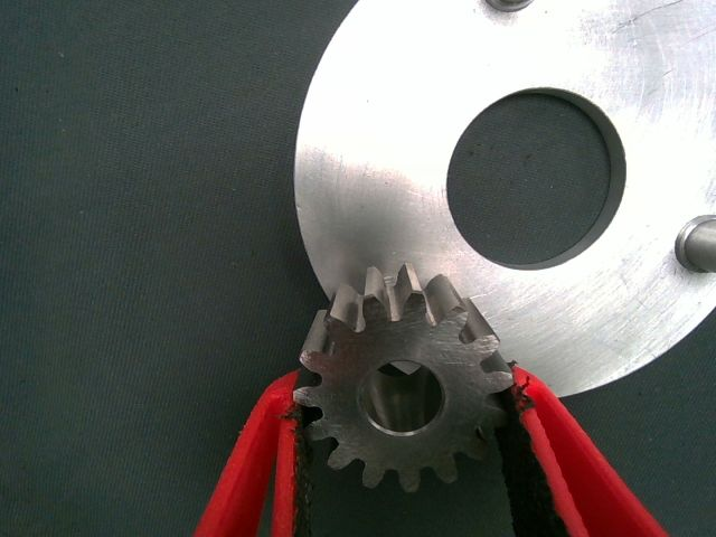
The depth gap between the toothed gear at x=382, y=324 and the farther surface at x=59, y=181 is 52 mm.
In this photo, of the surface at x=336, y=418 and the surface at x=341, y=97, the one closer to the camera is the surface at x=336, y=418.
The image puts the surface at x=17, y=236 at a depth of 134 mm.
